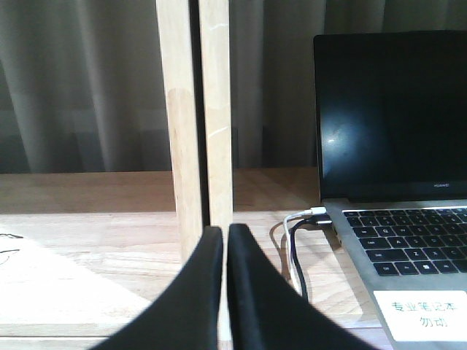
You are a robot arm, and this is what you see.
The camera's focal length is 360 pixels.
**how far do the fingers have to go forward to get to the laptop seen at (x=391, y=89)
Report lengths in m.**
0.365 m from the fingertips.

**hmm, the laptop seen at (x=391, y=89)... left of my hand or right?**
Right for the laptop seen at (x=391, y=89).

